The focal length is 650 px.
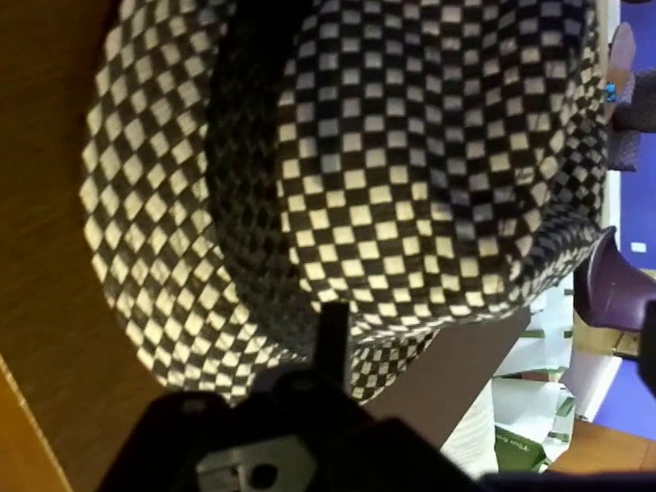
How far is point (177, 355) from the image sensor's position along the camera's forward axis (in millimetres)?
225

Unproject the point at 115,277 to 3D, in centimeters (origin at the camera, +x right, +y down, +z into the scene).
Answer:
(-6.8, 1.0, 21.3)

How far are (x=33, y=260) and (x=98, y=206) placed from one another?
24mm

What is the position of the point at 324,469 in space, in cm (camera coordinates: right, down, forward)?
(0.0, 3.4, 9.9)

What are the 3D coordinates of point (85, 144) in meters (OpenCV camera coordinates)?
(-0.074, -0.031, 0.206)

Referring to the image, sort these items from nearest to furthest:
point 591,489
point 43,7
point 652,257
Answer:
point 591,489 < point 43,7 < point 652,257

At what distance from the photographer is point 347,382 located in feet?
0.446

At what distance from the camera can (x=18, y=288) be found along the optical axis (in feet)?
0.660

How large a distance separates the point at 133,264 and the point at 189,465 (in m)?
0.122

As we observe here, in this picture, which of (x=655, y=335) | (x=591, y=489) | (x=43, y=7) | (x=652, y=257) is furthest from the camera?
(x=652, y=257)

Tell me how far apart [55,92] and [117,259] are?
53 mm

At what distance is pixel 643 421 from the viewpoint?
123.77 inches

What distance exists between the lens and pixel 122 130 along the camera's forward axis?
0.202 m

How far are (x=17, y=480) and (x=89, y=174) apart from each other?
0.128 m

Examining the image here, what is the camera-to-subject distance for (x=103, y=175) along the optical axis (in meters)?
0.204

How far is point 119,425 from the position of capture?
0.771ft

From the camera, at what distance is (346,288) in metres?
0.212

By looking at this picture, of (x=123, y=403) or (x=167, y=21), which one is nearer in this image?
(x=167, y=21)

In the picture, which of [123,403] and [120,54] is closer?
[120,54]

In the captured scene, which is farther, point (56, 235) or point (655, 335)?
point (56, 235)

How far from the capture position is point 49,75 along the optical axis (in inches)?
7.83

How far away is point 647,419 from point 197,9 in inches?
137.66
